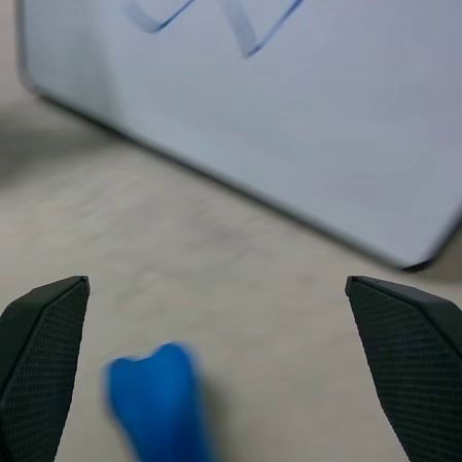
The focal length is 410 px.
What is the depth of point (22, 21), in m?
0.282
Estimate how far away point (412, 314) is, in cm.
7.7
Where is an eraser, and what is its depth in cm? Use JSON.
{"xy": [162, 413], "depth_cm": 14.0}
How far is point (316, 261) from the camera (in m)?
0.212
